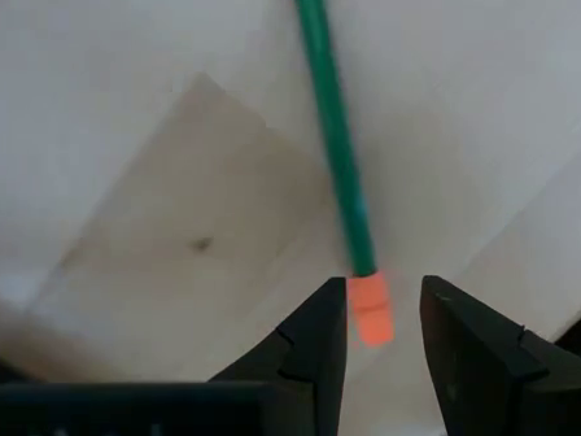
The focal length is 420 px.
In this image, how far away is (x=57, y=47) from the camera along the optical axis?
0.379ft

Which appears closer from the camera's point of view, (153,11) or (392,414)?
(153,11)

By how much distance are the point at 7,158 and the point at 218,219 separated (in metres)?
0.059

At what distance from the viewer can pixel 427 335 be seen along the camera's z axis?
89mm

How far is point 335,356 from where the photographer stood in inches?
3.27

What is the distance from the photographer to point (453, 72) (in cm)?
11.2

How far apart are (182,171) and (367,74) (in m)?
0.059

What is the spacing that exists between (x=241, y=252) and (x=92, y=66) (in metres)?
0.063

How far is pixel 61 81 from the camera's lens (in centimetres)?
11.8

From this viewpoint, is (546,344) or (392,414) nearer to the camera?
(546,344)

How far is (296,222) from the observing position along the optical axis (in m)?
0.127

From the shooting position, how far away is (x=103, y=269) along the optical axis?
0.440 ft

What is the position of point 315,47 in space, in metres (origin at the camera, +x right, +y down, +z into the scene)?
(0.007, -0.044, 0.108)

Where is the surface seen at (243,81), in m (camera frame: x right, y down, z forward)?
(-0.012, -0.037, 0.116)

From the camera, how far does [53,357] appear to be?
0.144m

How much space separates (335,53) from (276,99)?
0.065 feet

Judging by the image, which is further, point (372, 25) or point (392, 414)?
point (392, 414)

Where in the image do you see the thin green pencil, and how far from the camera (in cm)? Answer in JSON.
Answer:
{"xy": [332, 131], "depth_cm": 11.4}
